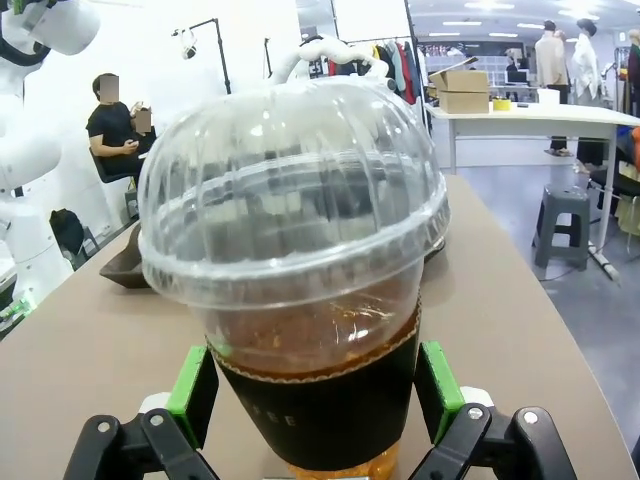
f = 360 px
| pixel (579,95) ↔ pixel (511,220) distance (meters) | 1.91 |
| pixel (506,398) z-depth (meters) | 0.19 |
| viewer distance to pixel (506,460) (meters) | 0.08 |
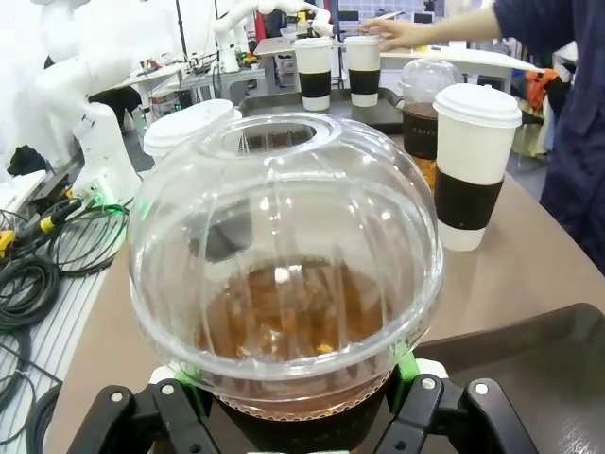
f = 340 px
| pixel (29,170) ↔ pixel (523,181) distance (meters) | 3.77 |
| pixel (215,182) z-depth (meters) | 0.09 |
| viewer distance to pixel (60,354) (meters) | 0.43 |
